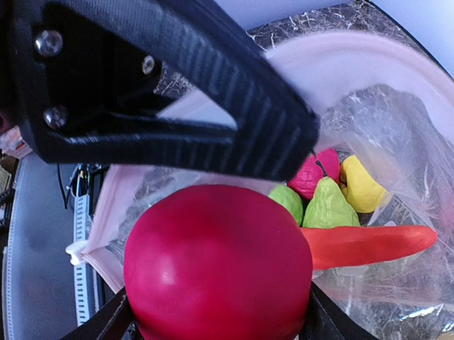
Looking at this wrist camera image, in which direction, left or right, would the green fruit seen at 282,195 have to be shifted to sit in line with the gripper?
left
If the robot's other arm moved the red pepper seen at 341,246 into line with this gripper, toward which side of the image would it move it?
left
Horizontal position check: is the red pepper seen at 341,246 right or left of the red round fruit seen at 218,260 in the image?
right
